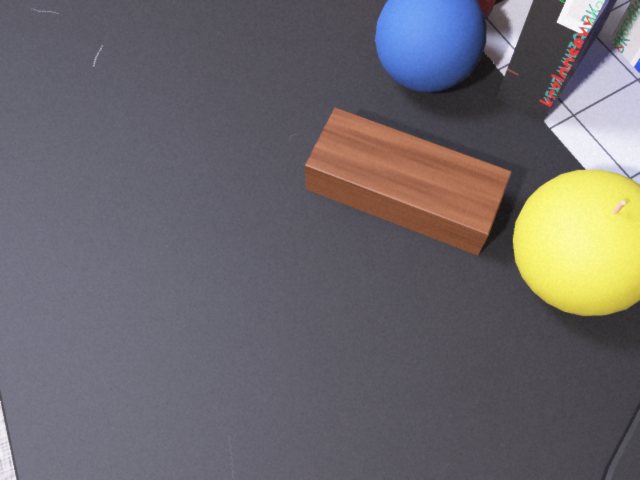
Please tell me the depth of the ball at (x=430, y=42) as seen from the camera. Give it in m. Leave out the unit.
0.396

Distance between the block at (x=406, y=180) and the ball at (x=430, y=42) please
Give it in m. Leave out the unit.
0.080

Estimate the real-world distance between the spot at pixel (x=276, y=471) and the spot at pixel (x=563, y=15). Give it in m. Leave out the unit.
0.277

